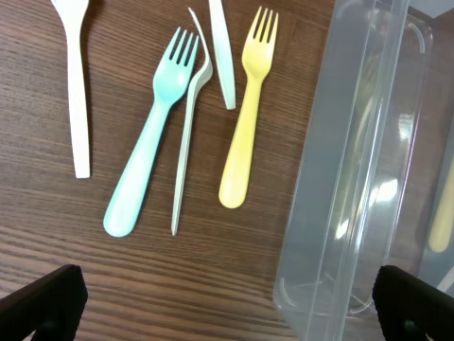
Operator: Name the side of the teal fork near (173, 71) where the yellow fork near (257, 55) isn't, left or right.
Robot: left
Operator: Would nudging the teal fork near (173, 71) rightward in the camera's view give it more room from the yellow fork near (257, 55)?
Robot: no
